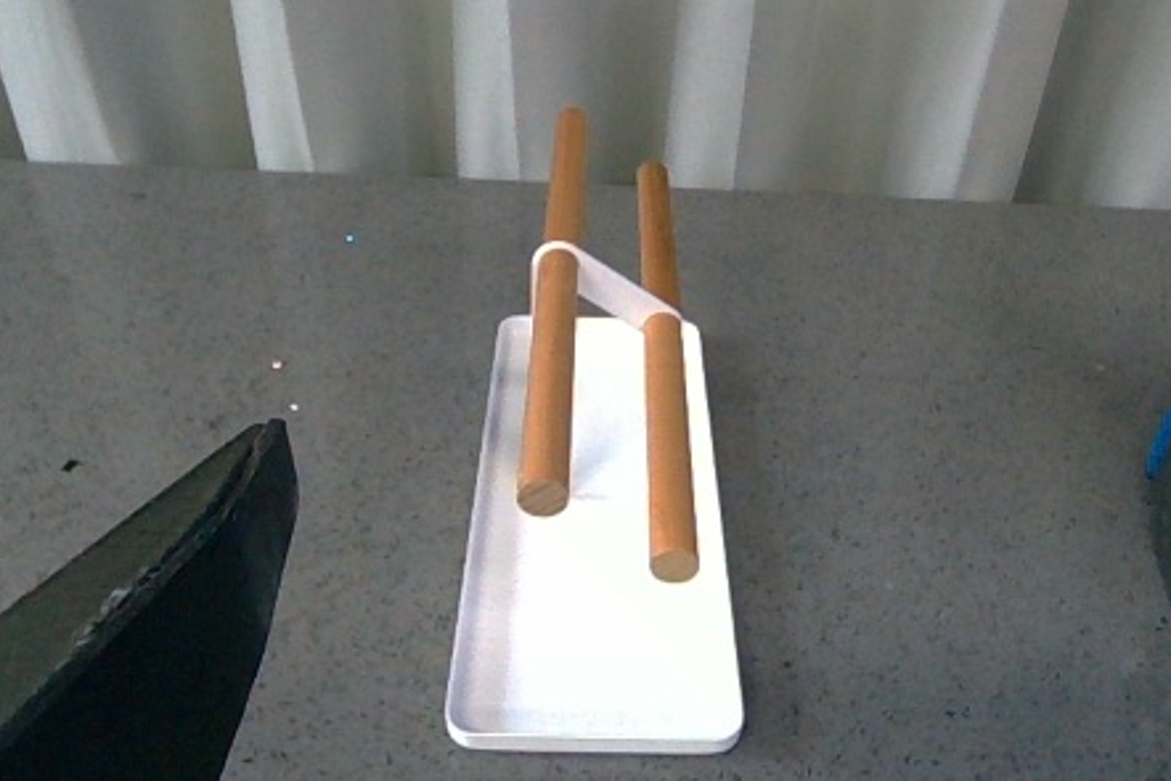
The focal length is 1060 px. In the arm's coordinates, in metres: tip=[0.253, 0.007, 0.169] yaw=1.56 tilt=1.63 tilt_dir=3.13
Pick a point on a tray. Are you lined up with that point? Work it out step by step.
Tray: at (592, 615)
Going straight down, the gripper lands: below the image
Error right in the image ≈ -0.010 m
Error up in the image ≈ 0.228 m
Image right, in the arm's axes = (cos(yaw), sin(yaw)) = (cos(1.56), sin(1.56)) = (0.011, 1.000)
Image up, in the arm's axes = (-sin(yaw), cos(yaw)) = (-1.000, 0.011)
Move = error right × image right + error up × image up = -0.010 × (0.011, 1.000) + 0.228 × (-1.000, 0.011) = (-0.228, -0.007) m
New position = tip + move = (0.253, 0.007) + (-0.228, -0.007) = (0.025, 0.000) m
Length of the move = √((-0.228)² + (-0.007)²) = 0.228 m
Lined up (within 0.02 m)? 0.228 ≥ 0.02, so no
